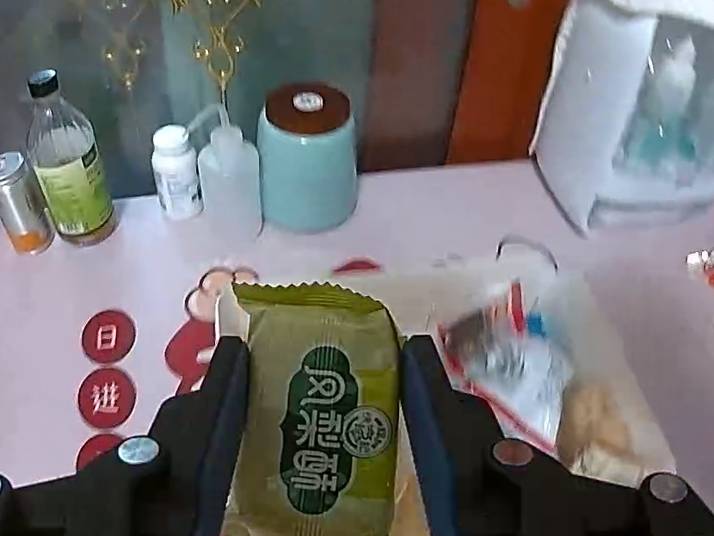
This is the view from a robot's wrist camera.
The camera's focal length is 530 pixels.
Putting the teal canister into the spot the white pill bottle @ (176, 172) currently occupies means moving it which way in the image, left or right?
left
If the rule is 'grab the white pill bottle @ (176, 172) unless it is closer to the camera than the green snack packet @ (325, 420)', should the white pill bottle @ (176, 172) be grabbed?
yes
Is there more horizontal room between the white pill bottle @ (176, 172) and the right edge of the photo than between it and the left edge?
yes
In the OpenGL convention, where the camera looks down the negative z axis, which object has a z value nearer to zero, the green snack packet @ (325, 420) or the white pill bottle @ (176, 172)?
the green snack packet
